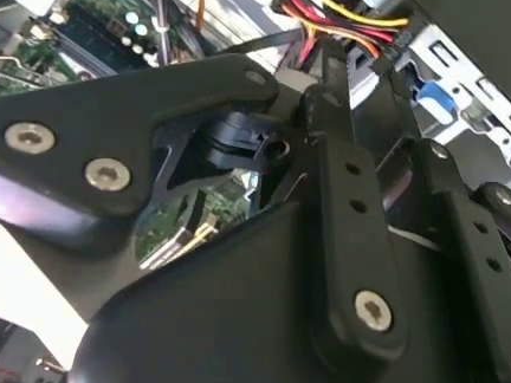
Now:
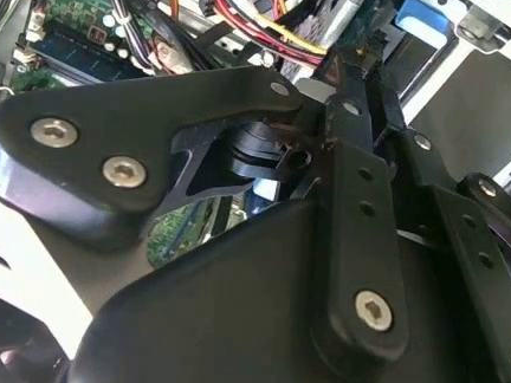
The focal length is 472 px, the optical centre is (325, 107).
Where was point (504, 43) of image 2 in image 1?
[491, 128]
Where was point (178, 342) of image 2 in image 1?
on the gripper
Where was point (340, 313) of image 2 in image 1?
on the gripper
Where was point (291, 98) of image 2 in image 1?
moved
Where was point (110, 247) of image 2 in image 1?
on the gripper
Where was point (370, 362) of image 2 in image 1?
on the gripper
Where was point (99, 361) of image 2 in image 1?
on the gripper
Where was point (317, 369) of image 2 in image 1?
on the gripper
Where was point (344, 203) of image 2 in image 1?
on the gripper
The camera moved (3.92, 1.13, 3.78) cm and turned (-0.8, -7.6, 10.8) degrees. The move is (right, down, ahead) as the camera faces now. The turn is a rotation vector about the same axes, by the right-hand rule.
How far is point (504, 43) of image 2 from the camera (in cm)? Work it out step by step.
Match in image 1: (491, 128)
Lens distortion: small
With the camera's turn undone = (491, 128) rotated by (0.8, 7.6, -10.8) degrees = (565, 83)
Disparity in x = 565 − 504 = 61 px
Pixels from centre = 565 − 325 = 240 px
Depth = (focal length × move right − pixels from centre × move ahead) / disparity = (472 × 3.92 − 240 × 3.78) / 61 = (1850.24 − 907.2) / 61 = 943.04 / 61 = 15.5 cm
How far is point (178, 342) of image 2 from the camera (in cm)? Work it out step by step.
Match in image 1: it moves with the camera, so can't triangulate
Depth by eye ≈ 5.5 cm
